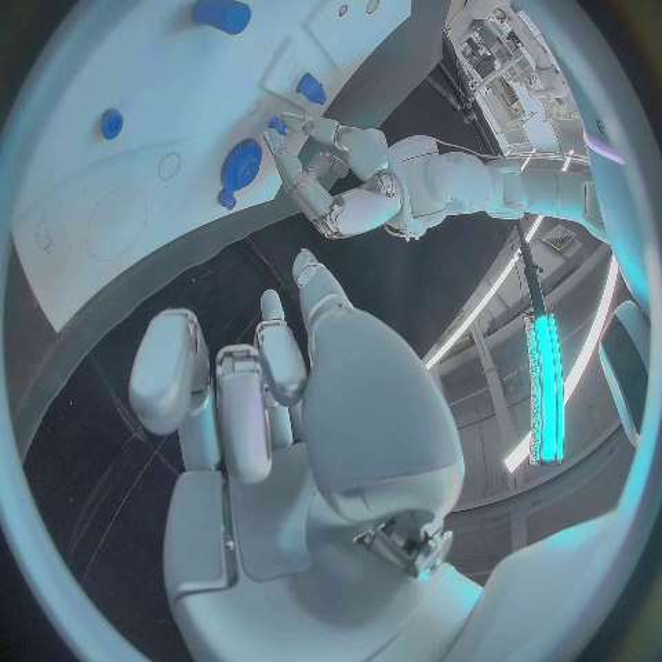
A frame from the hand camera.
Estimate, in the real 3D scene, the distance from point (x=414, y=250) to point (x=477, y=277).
415 millimetres
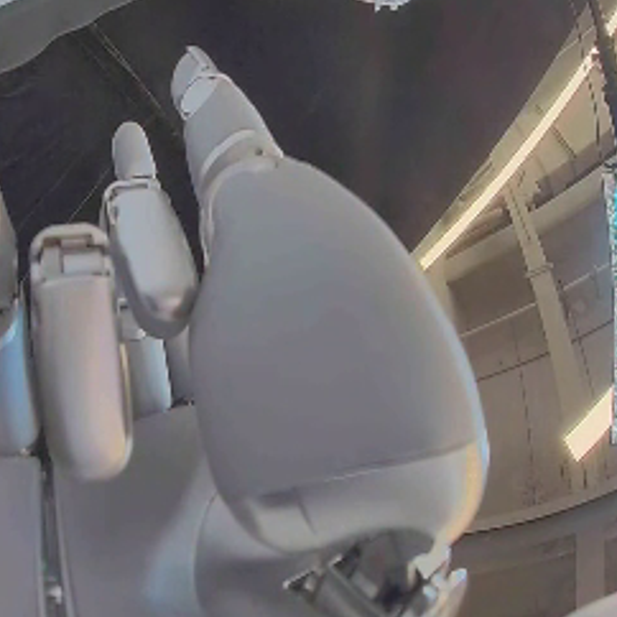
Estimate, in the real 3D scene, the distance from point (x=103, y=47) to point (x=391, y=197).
1013 millimetres
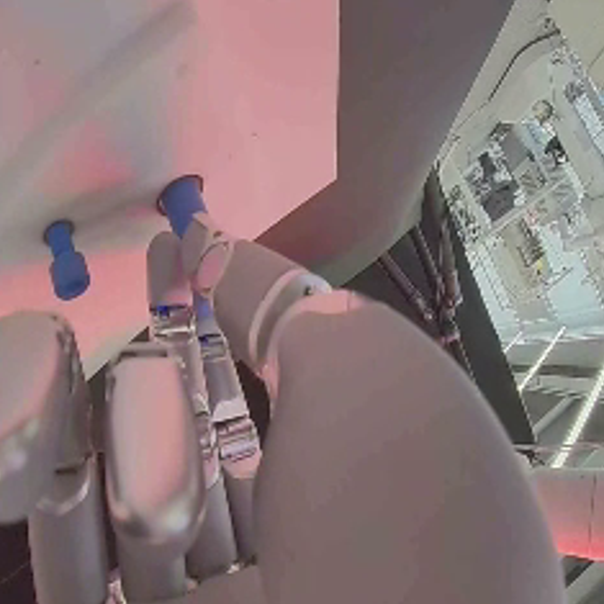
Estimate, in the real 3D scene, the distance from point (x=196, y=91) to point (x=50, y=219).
60 millimetres
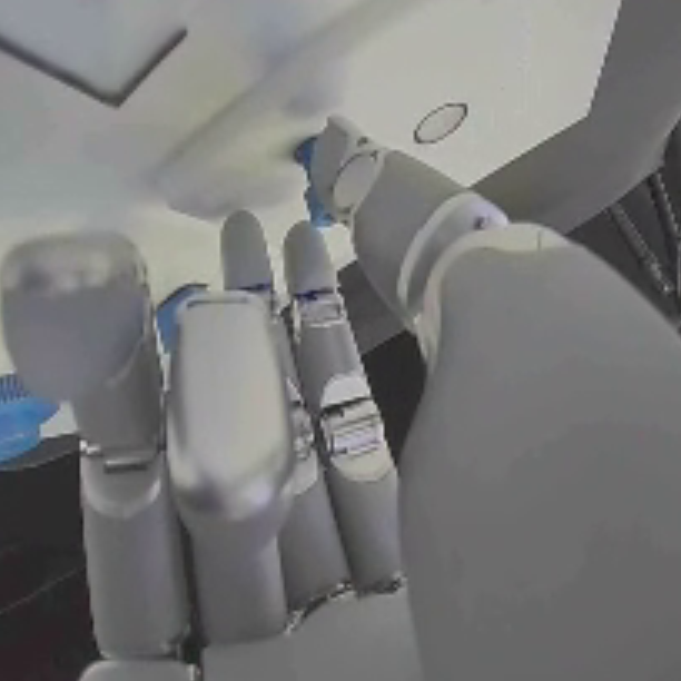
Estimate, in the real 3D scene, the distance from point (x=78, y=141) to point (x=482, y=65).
121 millimetres
